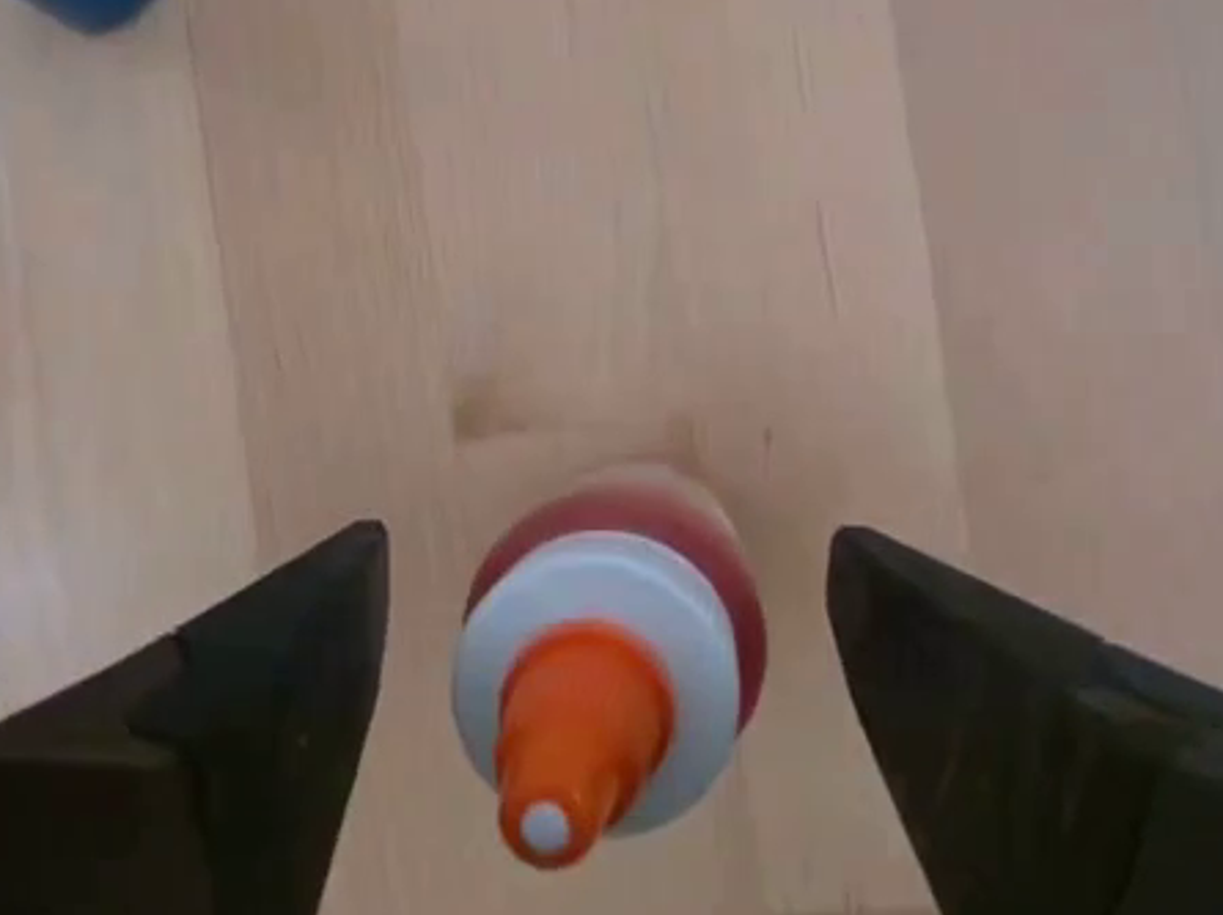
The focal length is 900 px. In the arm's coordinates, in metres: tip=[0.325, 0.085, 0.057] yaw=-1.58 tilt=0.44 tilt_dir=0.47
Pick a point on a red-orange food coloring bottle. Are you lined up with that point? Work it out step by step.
Red-orange food coloring bottle: at (600, 658)
Spot straight below the gripper: (617, 582)
Gap right in the image ≈ 0.002 m
Gap up in the image ≈ -0.002 m
Image right, in the arm's axes = (cos(yaw), sin(yaw)) = (cos(-1.58), sin(-1.58)) = (-0.009, -1.000)
Image up, in the arm's axes = (-sin(yaw), cos(yaw)) = (1.000, -0.009)
Move = gap right · image right + gap up · image up = 0.002 · (-0.009, -1.000) + (-0.002) · (1.000, -0.009) = (-0.002, -0.002) m
New position = tip + move = (0.325, 0.085) + (-0.002, -0.002) = (0.323, 0.083) m
Distance to move = √((-0.002)² + (-0.002)²) = 0.003 m
Lined up (within 0.02 m)? 0.003 < 0.02, so yes
